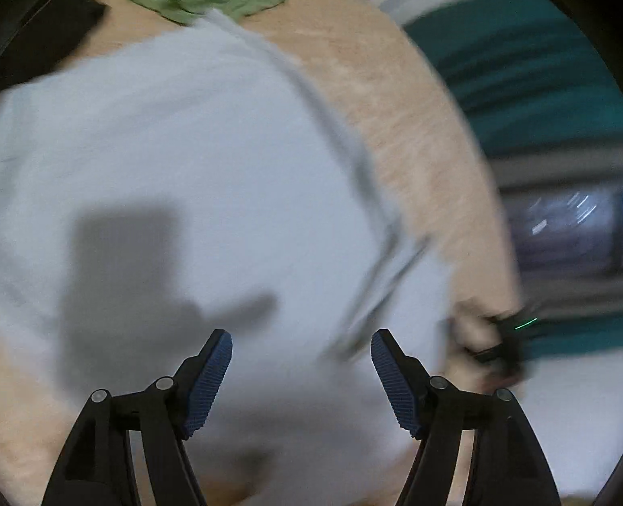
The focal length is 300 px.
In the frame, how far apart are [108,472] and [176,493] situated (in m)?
0.02

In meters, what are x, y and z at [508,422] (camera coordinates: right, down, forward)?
(0.051, 0.043, 0.055)

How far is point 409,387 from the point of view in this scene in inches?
2.91

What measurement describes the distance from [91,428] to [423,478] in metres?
0.08

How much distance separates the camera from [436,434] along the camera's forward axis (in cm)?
5.6

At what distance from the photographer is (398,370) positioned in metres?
0.08

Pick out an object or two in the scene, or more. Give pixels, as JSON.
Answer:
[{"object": "beige floral bedcover", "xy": [409, 124]}]

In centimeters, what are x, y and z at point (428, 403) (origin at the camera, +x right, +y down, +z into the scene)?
(3.2, 4.0, 6.9)

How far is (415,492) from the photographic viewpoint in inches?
1.61

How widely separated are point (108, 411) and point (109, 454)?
0.052 feet

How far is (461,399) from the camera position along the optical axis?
6.6cm

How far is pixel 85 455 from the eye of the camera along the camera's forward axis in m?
0.04

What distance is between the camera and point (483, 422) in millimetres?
59

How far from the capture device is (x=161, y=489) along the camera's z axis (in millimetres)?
38
